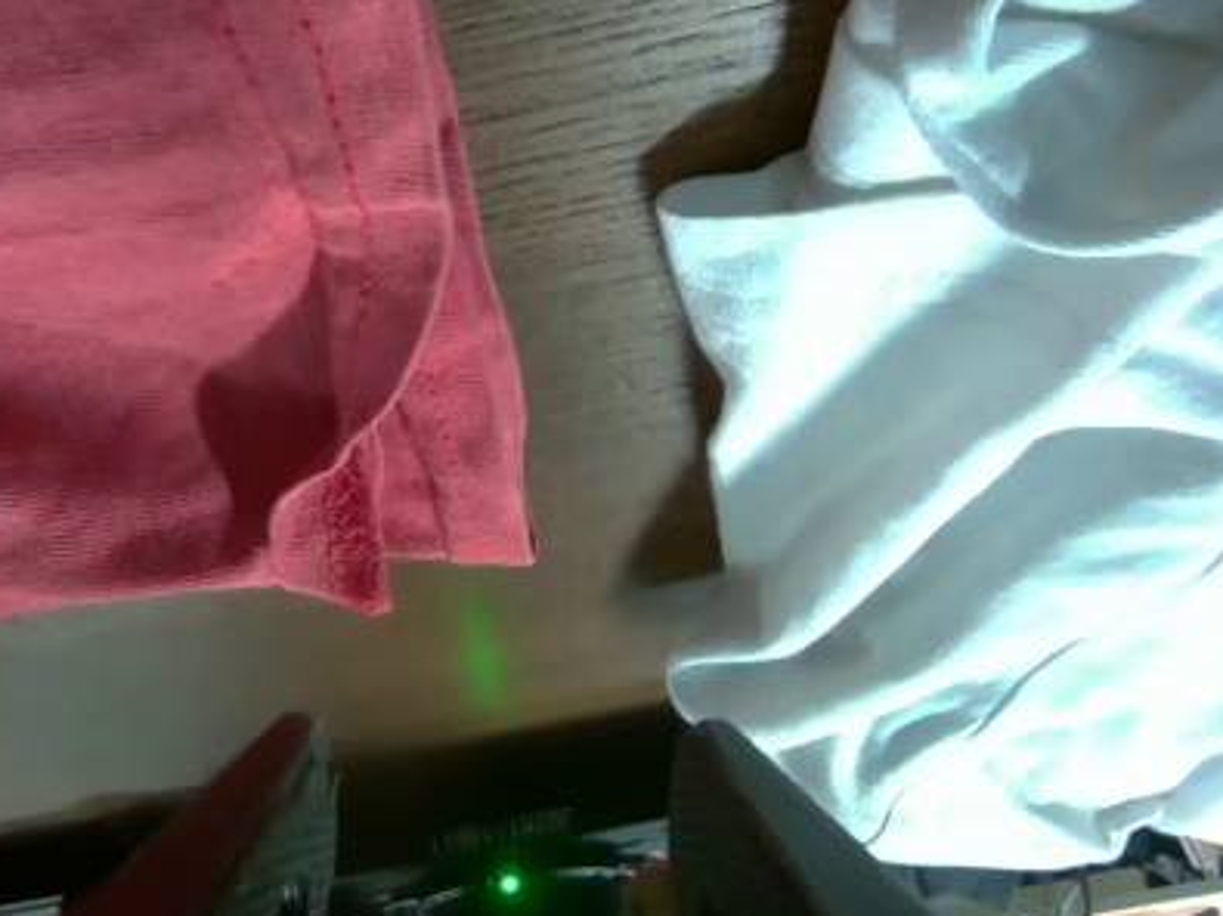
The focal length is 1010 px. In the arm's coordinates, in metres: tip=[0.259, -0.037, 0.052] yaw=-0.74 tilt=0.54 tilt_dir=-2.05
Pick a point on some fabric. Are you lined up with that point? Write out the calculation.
Fabric: pixel (1097, 304)
Where the gripper would land: (438, 350)
Offset right in the image ≈ 0.073 m
Offset up in the image ≈ 0.013 m
Image right, in the arm's axes = (cos(yaw), sin(yaw)) = (cos(-0.74), sin(-0.74)) = (0.738, -0.674)
Image up, in the arm's axes = (-sin(yaw), cos(yaw)) = (0.674, 0.738)
Move = offset right × image right + offset up × image up = 0.073 × (0.738, -0.674) + 0.013 × (0.674, 0.738) = (0.063, -0.040) m
Goal = tip + move = (0.259, -0.037) + (0.063, -0.040) = (0.322, -0.077) m
Distance to move = √(0.063² + (-0.040)²) = 0.075 m
Lined up (within 0.02 m)? 0.075 ≥ 0.02, so no
